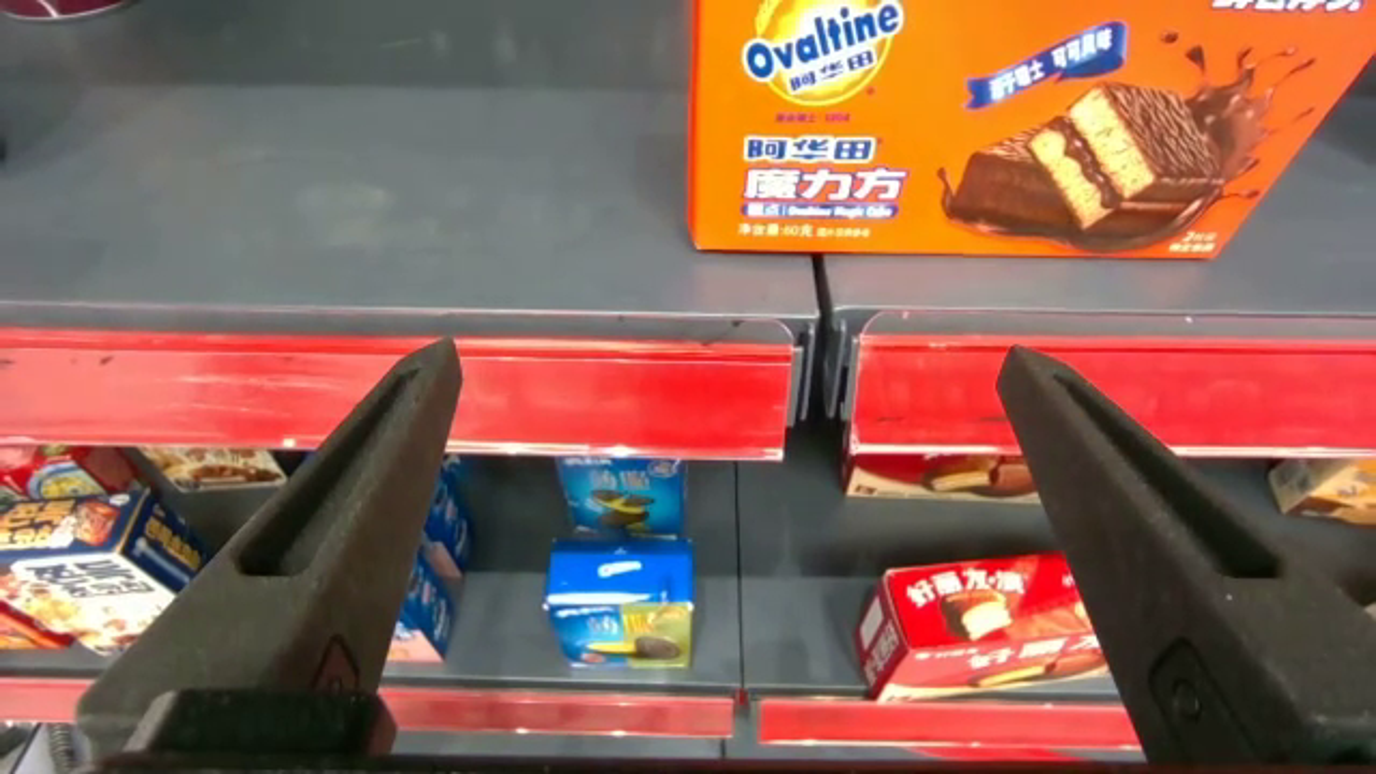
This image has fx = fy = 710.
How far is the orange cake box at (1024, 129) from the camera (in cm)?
19.7
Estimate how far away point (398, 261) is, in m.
0.242
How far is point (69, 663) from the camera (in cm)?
55.1
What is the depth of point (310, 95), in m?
0.307
